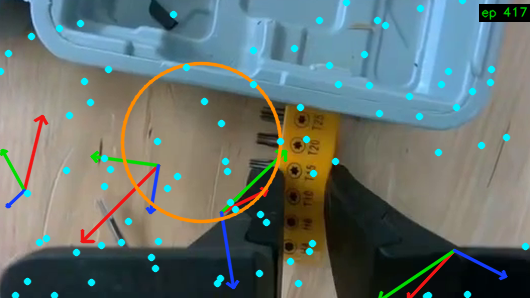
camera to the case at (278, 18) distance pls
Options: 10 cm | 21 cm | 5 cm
10 cm
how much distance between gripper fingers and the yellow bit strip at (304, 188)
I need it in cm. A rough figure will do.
1 cm
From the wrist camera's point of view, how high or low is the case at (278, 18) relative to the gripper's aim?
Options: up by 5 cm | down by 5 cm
up by 5 cm
